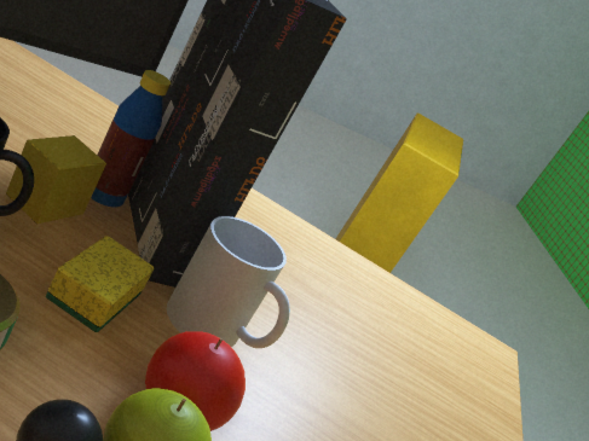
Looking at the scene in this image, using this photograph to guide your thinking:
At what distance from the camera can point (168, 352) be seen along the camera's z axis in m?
0.57

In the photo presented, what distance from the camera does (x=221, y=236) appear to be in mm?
723

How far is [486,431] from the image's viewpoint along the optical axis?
0.83 m

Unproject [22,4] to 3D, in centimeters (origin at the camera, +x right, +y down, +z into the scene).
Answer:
(-26.1, -20.8, 69.6)

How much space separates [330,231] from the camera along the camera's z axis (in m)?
2.92

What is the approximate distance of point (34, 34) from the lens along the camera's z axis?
2.360ft

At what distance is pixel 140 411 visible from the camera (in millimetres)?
498

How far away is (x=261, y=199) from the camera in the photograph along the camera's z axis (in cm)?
103.4

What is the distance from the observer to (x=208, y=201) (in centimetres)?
70.5

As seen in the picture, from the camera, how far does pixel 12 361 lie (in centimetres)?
55.9
